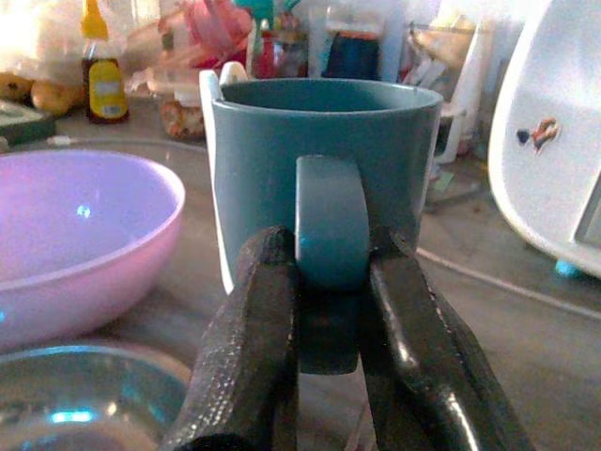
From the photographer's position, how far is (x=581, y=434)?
5.92 inches

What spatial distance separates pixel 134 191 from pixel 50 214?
0.051 m

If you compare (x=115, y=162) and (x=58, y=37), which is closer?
(x=115, y=162)

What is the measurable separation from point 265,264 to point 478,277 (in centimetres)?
20.5

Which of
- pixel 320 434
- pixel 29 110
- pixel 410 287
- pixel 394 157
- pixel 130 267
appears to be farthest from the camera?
pixel 29 110

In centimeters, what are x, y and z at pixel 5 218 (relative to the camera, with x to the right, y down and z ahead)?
(-16.8, 0.0, 21.4)

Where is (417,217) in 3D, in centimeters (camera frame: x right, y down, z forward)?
(4.0, -0.1, 13.0)

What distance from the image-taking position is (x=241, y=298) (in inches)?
2.58

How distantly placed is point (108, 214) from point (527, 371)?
23.9cm

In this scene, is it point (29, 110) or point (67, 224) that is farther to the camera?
point (29, 110)

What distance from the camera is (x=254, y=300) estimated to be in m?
0.064

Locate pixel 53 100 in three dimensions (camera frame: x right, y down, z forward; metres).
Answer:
(-0.321, -0.154, 0.492)

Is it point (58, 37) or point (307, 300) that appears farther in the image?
point (58, 37)

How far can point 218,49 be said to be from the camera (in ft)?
1.613

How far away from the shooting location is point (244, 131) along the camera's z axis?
0.103m

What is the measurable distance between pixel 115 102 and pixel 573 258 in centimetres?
51.8

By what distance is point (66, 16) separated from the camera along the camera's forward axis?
1.513ft

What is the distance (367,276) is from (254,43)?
0.546 m

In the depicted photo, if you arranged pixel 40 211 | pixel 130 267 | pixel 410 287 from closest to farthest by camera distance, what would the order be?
pixel 410 287 → pixel 130 267 → pixel 40 211

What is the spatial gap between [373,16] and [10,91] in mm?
502

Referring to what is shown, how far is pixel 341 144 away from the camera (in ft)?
0.312

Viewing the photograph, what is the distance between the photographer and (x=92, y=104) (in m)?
0.486

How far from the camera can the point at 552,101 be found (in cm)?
26.9
